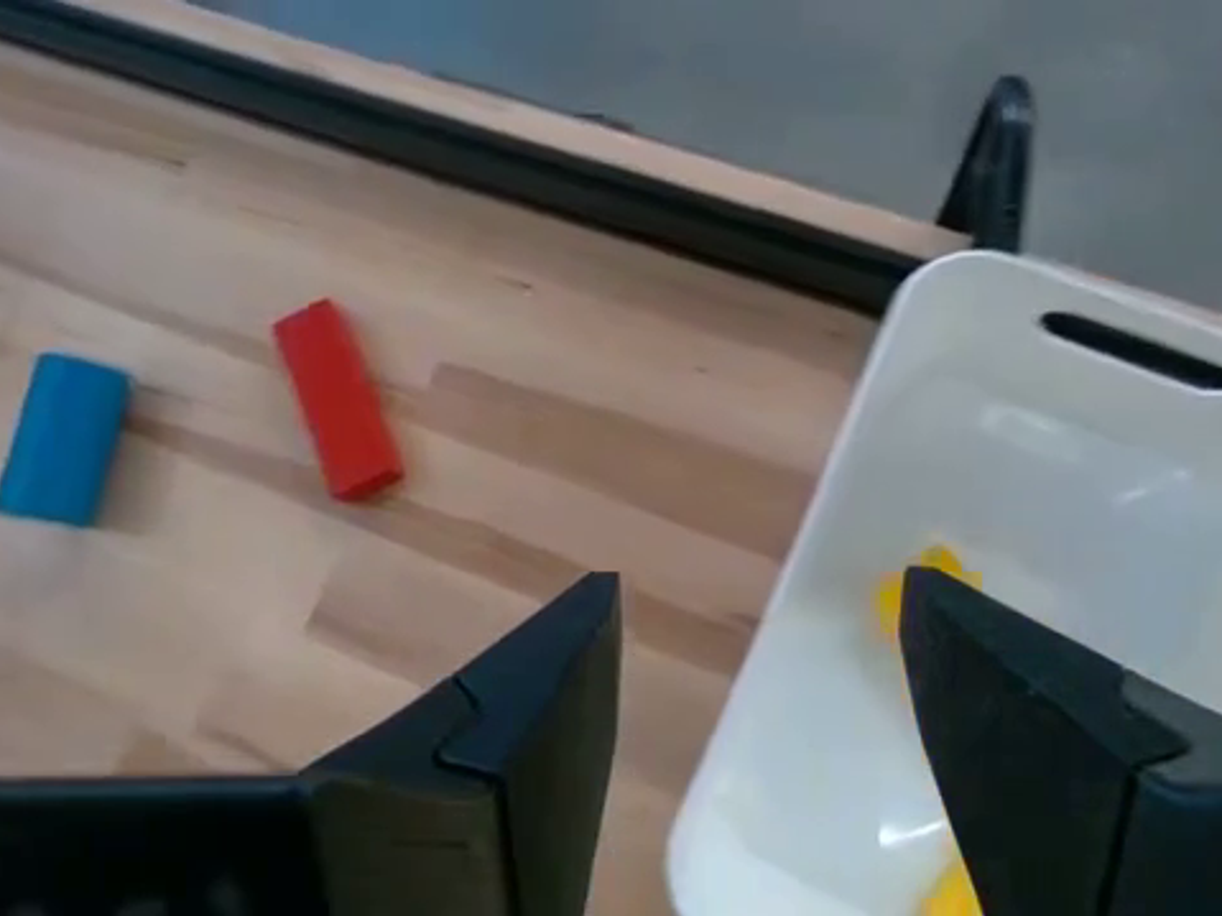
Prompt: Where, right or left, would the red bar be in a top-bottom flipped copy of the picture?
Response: left

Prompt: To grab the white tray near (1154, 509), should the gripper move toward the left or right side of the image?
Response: right

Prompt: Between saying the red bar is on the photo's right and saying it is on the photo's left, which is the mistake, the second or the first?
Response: the first

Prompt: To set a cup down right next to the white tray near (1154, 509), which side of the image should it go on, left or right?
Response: right

